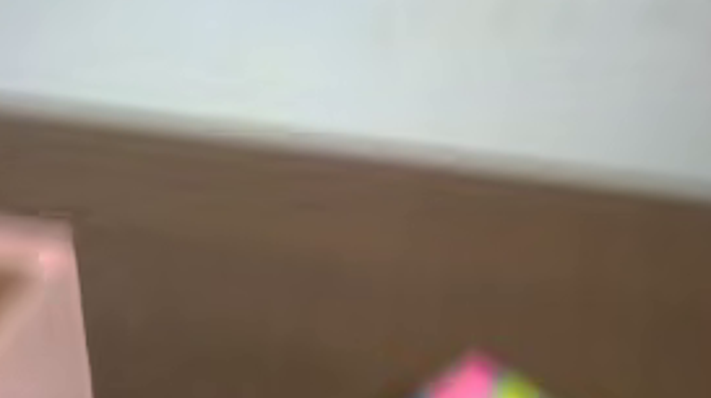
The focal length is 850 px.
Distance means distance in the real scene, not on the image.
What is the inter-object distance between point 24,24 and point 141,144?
0.132 metres

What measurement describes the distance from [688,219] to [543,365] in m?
0.216

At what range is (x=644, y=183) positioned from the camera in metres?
0.645

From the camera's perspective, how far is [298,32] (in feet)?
2.050

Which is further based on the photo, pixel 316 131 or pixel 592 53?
pixel 316 131

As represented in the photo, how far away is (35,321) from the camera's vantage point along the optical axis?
0.311 metres

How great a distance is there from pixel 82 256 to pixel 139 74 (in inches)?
7.75

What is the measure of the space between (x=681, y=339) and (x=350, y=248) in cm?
20.4

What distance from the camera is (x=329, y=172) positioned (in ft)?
2.059

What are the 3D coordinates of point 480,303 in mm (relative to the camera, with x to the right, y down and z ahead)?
(74, 61, 498)

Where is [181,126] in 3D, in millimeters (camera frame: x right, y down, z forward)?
(-139, -58, 677)

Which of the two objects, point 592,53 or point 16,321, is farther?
point 592,53

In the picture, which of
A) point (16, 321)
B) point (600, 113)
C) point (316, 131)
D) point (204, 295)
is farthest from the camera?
point (316, 131)

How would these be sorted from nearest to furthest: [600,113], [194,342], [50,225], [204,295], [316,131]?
[194,342], [204,295], [50,225], [600,113], [316,131]

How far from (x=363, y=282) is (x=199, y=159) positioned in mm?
192

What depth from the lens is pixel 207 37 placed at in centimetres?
63.8

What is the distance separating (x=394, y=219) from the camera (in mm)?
576

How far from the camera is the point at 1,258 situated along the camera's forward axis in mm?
350

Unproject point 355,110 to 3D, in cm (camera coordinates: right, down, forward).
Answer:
(0.0, -6.8, 64.8)

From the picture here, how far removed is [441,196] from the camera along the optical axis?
0.611 metres

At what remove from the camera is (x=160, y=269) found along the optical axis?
1.672 feet

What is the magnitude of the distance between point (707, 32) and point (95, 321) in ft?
1.454

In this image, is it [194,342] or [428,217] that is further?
[428,217]
